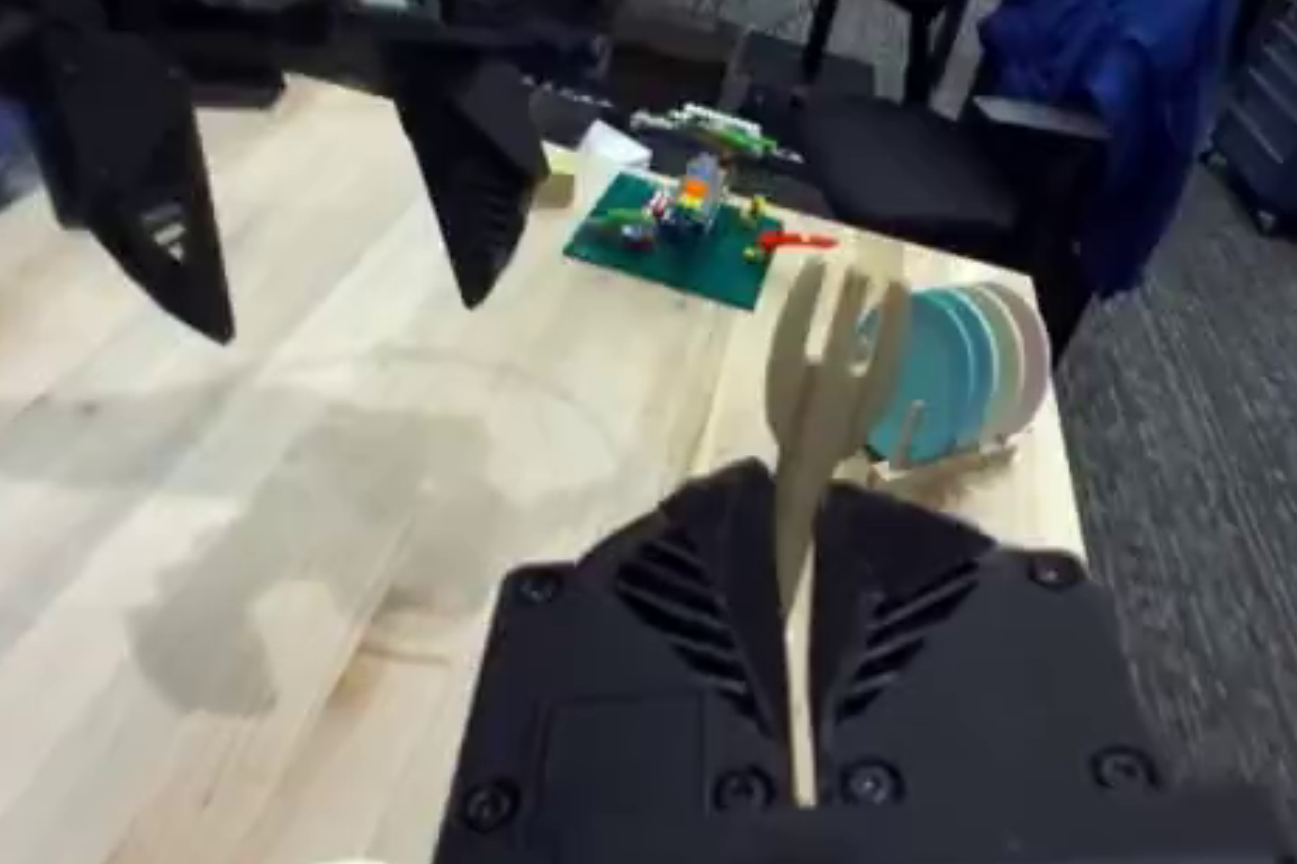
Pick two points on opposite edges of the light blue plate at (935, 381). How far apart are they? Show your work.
Actual span ≈ 9.9 cm
Edges: (908, 457), (954, 314)
Span in the image = √((954 - 908)² + (457 - 314)²) = 150 px
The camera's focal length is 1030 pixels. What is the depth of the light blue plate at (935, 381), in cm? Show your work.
Distance from the camera = focal length × actual span / span in the image = 1030 × 9.9 / 150 = 68.0 cm
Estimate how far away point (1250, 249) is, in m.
3.26
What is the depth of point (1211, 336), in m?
2.74
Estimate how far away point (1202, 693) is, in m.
1.73
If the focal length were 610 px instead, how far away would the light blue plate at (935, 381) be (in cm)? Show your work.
Distance from the camera = focal length × actual span / span in the image = 610 × 9.9 / 150 = 40.3 cm
